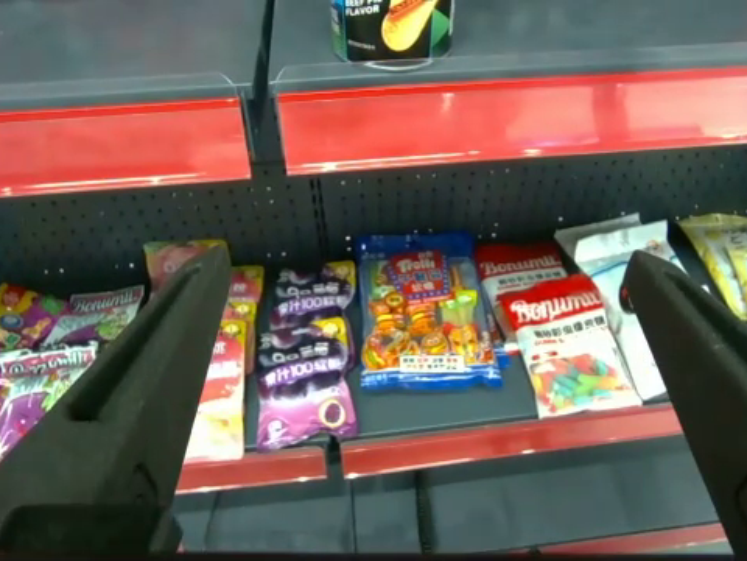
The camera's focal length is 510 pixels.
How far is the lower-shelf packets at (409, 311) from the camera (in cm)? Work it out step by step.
Actual size ≈ 15.7 cm
Opposite edges: (363, 313), (486, 310)
Size in pixels = √((486 - 363)² + (313 - 310)²) = 123 px
Distance from the camera = focal length × actual size / size in pixels = 510 × 15.7 / 123 = 65.1 cm
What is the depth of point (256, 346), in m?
0.65
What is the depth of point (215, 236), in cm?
70.3
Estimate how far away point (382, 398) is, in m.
0.60
